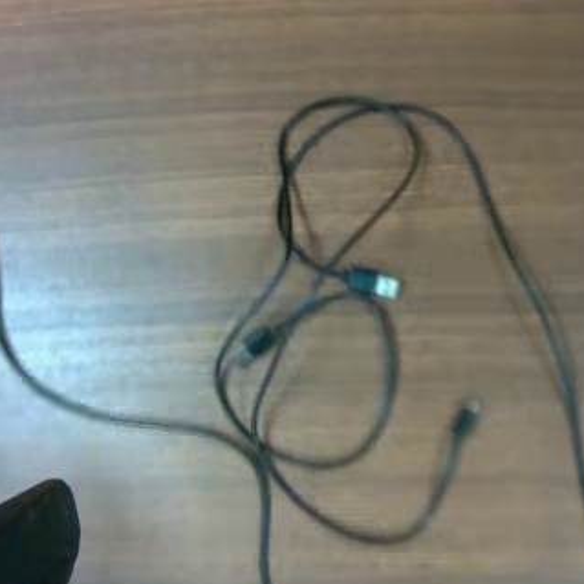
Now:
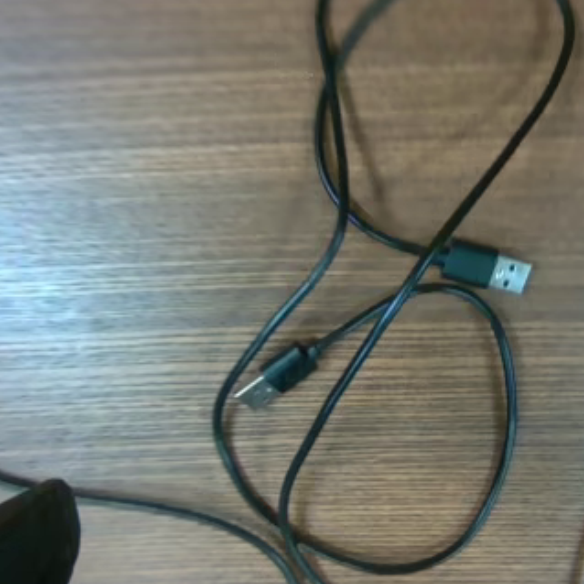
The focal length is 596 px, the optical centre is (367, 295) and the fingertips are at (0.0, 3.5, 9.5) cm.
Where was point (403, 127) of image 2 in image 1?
[327, 206]
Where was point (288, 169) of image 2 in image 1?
[262, 230]
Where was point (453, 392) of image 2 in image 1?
[357, 358]
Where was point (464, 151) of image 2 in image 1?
[362, 219]
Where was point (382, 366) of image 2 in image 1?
[315, 342]
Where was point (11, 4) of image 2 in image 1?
[111, 144]
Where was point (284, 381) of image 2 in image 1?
[257, 349]
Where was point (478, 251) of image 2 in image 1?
[367, 274]
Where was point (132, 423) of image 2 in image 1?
[167, 379]
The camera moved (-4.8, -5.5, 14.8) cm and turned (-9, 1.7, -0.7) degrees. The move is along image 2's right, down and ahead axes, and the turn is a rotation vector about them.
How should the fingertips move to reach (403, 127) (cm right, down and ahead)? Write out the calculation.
Match in image 1: (327, 206)
Lens distortion: small
Corrected for the turn = (327, 206) rotated by (9, -1.7, 0.7) degrees = (309, 106)
Shift in x = 309 - 403 = -94 px
Pixels from centre = 309 - 367 = -58 px
Depth = (focal length * move right - pixels from centre * move ahead) / shift = (596 * (-4.8) - (-58) * 14.8) / (-94) = (-2860.8 - (-858.4)) / (-94) = -2002.4 / (-94) = 21.3 cm
Right of the camera = (x - centre x) * depth / focal length = (403 - 367) * 21.3 / 596 = 1.3 cm
Down from the camera = (y - centre y) * depth / focal length = (127 - 295) * 21.3 / 596 = -6.0 cm
From the fingertips = (right, down, depth) - fingertips = (1.3, -6.0, 21.3) - (0.0, 3.5, 9.5) = (1.3, -9.5, 11.8) cm
Would the fingertips close on that exact spot? no
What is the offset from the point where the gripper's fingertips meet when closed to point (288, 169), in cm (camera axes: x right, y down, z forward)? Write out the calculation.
Match in image 1: (262, 230)
Lens distortion: small
Corrected for the turn = (262, 230) rotated by (9, -1.7, 0.7) degrees = (242, 131)
Shift in x = 242 - 288 = -46 px
Pixels from centre = 242 - 367 = -125 px
Depth = (focal length * move right - pixels from centre * move ahead) / shift = (596 * (-4.8) - (-125) * 14.8) / (-46) = (-2860.8 - (-1850)) / (-46) = -1010.8 / (-46) = 22.0 cm
Right of the camera = (x - centre x) * depth / focal length = (288 - 367) * 22.0 / 596 = -2.9 cm
Down from the camera = (y - centre y) * depth / focal length = (169 - 295) * 22.0 / 596 = -4.7 cm
From the fingertips = (right, down, depth) - fingertips = (-2.9, -4.7, 22.0) - (0.0, 3.5, 9.5) = (-2.9, -8.2, 12.5) cm
Would the fingertips close on that exact spot? no
